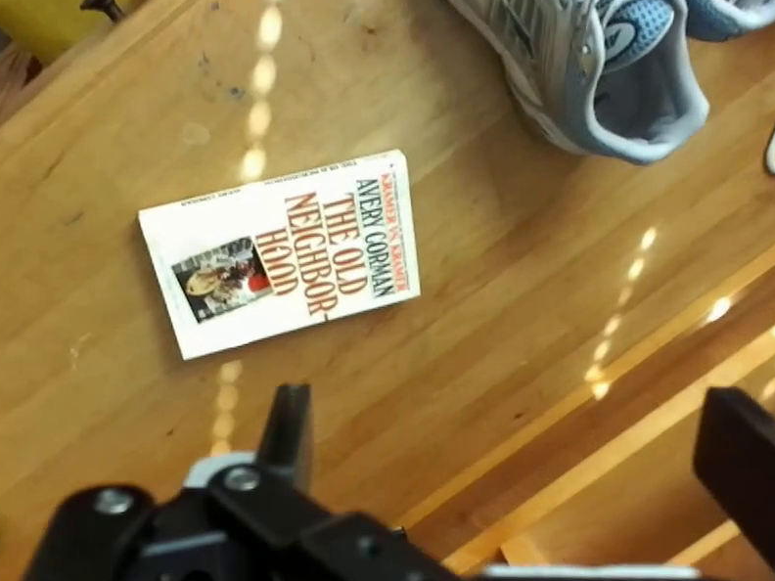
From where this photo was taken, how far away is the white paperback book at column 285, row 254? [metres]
0.491 metres
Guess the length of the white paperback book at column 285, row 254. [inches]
7.0 inches
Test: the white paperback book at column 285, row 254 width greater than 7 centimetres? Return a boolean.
True
